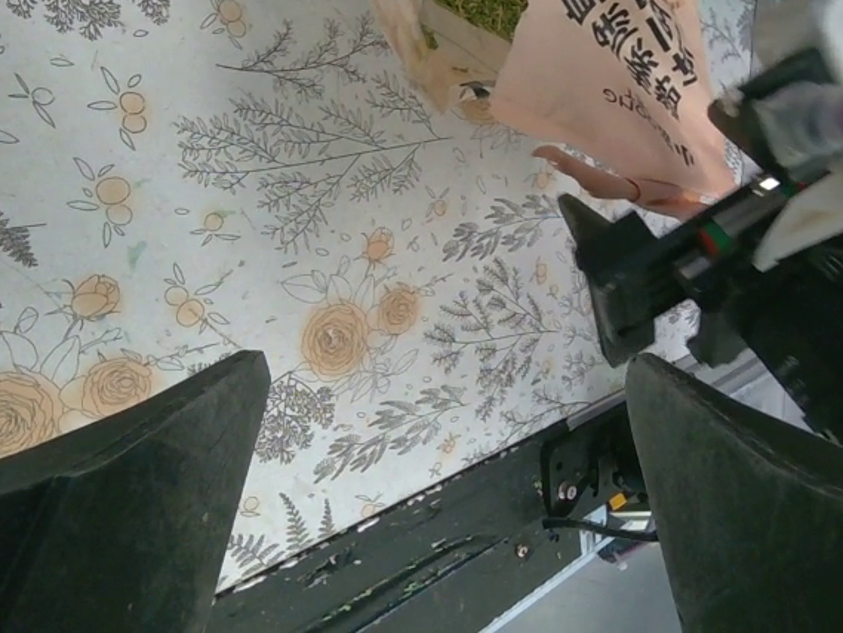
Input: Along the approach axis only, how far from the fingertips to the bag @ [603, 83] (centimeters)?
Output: 15.9 cm
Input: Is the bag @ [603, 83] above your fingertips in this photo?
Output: yes
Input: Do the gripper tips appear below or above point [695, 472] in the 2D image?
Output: above
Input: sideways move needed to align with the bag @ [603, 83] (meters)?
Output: 0.065 m to the right
